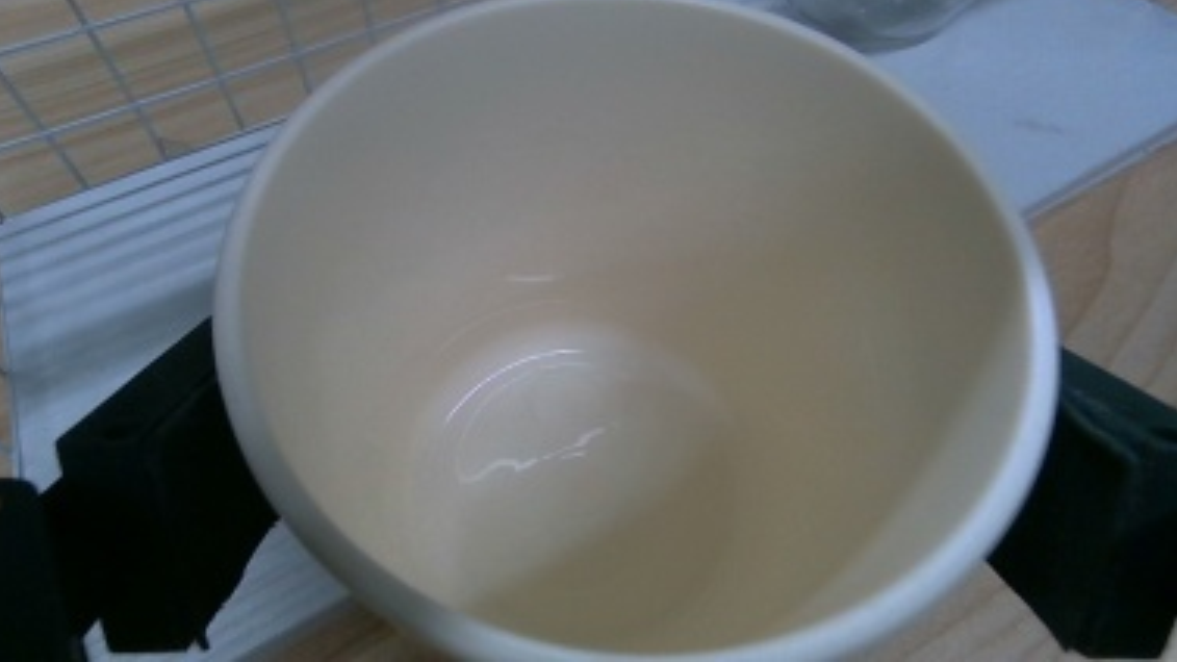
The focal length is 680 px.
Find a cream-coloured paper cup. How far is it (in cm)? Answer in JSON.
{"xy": [632, 335], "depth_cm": 13.4}
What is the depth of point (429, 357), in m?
0.12
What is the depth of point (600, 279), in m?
0.13
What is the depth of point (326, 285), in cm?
8.8
